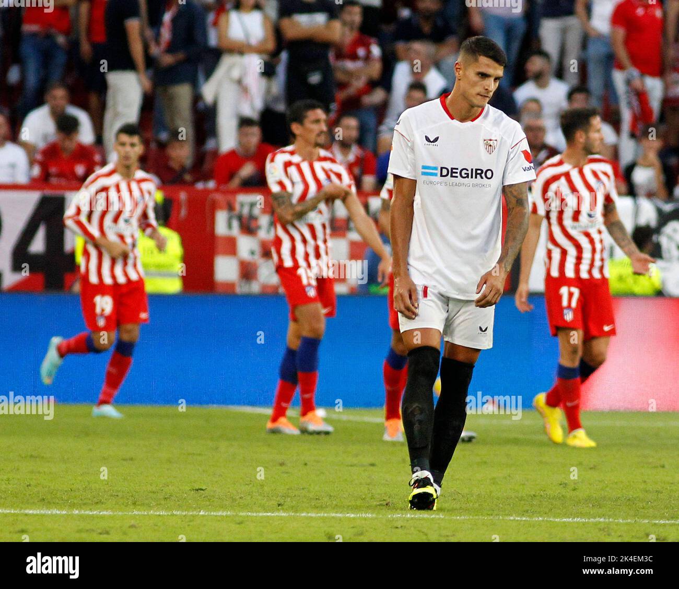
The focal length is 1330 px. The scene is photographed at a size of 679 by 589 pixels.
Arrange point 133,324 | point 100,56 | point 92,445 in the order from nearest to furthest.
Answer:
point 92,445 < point 133,324 < point 100,56

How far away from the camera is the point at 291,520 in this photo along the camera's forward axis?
565cm

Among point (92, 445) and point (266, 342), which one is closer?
point (92, 445)

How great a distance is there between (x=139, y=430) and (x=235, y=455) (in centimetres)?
175

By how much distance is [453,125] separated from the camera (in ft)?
19.2

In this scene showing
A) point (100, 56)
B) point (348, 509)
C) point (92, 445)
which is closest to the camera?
point (348, 509)

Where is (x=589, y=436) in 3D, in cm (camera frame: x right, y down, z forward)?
(191, 108, 1014)

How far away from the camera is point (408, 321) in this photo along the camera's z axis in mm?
5875

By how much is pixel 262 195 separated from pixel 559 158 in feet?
11.5

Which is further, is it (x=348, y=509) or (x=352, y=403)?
(x=352, y=403)

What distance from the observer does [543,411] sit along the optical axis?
9734 mm

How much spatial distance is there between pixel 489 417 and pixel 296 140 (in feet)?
10.7

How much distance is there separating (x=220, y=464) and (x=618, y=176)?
7014 mm

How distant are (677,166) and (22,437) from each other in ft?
28.1

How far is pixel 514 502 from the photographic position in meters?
6.43

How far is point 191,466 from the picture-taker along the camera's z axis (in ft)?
25.8

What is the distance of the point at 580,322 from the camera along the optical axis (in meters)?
9.21

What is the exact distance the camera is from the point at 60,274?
12086 mm

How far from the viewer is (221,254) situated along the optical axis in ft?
39.9

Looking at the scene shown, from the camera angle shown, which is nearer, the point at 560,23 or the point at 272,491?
the point at 272,491

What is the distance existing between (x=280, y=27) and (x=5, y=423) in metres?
5.93

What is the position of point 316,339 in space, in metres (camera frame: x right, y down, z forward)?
(-0.17, 0.33, 9.85)

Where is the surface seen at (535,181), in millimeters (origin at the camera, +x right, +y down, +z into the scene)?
(1395, -801, 9477)
